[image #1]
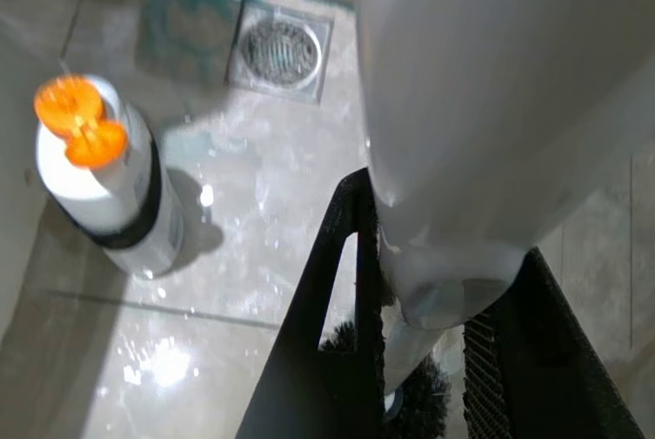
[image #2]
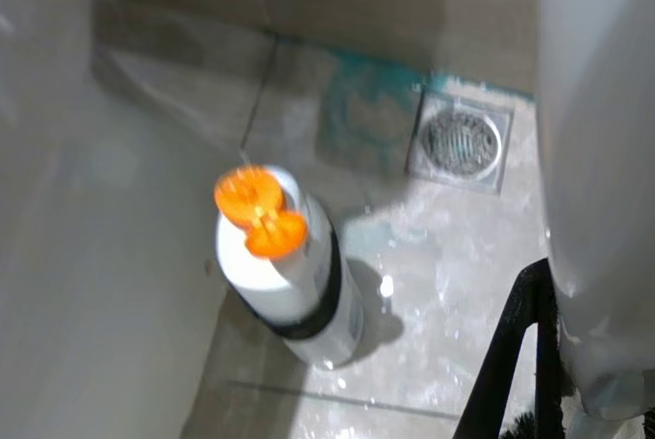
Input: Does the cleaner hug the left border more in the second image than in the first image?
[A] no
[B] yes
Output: [A]
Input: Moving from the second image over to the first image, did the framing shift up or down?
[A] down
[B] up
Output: [A]
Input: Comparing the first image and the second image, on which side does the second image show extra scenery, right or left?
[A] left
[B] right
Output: [A]
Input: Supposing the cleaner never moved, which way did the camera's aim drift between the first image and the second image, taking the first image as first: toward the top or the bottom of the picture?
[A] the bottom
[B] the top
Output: [B]
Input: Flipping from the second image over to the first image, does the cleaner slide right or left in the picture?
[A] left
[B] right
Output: [A]
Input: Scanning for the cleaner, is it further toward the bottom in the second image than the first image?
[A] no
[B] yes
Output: [B]
